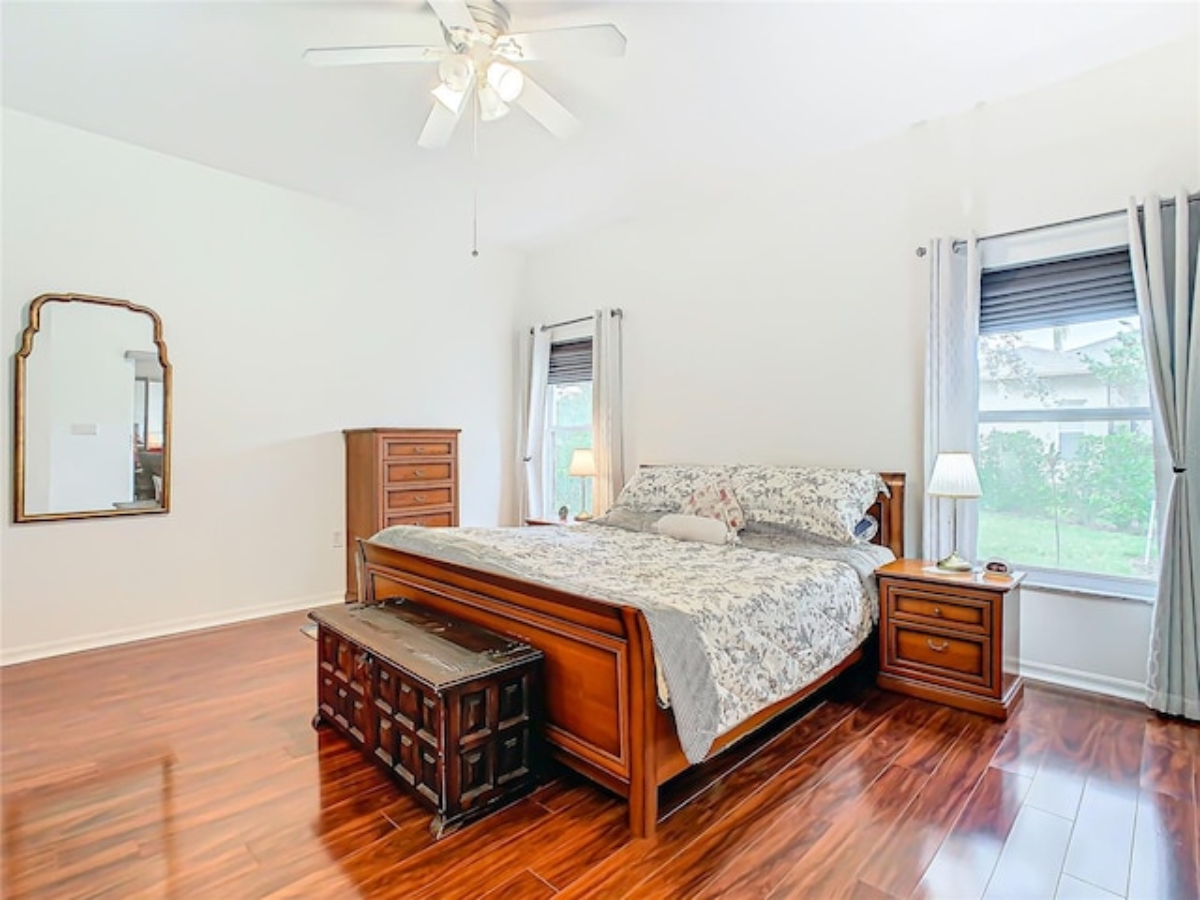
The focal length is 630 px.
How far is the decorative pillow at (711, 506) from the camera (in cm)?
353.3
